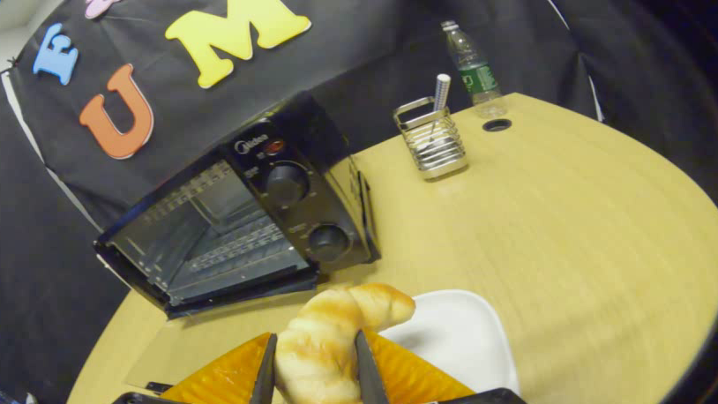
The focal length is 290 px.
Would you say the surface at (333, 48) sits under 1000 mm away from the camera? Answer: Yes
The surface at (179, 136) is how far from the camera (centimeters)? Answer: About 67.7 cm
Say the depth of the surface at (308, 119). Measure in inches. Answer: About 11.4 in
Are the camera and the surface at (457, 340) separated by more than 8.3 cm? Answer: Yes
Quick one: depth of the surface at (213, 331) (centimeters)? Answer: About 29.1 cm
